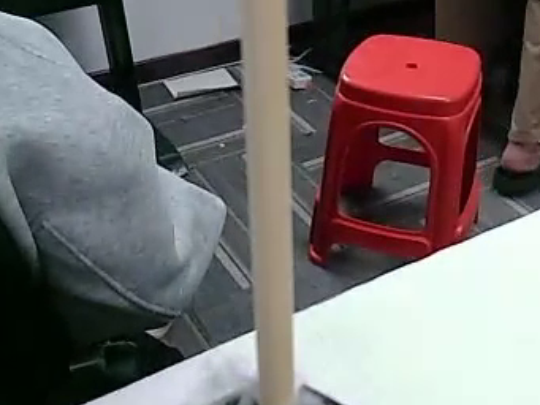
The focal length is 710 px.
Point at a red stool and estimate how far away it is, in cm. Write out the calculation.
Position in the image: (414, 86)
Opposite edges: (391, 252), (411, 38)
Apparent size = sqrt((411 - 391)**2 + (252 - 38)**2) = 215 px
Real size ~ 42.9 cm
Depth = focal length * real size / apparent size = 710 * 42.9 / 215 = 141.7 cm
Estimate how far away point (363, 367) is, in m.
0.449
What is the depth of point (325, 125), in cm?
198.0
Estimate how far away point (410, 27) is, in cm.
238.3
